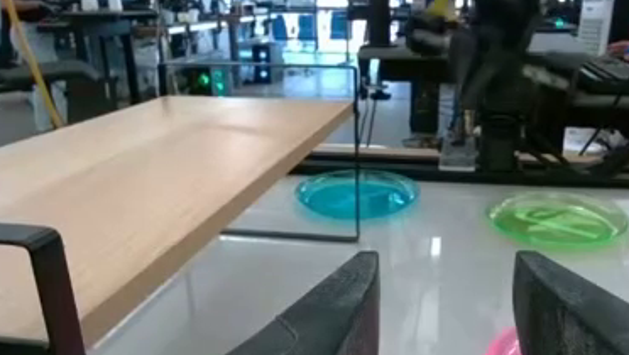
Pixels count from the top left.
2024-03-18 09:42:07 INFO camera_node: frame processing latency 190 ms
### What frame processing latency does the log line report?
190 ms

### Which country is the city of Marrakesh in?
Marrakesh is in Morocco.

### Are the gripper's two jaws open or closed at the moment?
Open

### The table near [445, 337] is how far from the camera?
15.7 inches

### Which one's further back, the spot at pixel [207, 278] or the spot at pixel [60, 16]?
the spot at pixel [60, 16]

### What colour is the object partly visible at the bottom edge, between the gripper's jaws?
It is bright pink.

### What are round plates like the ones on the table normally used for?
They are normally used for holding or serving food.

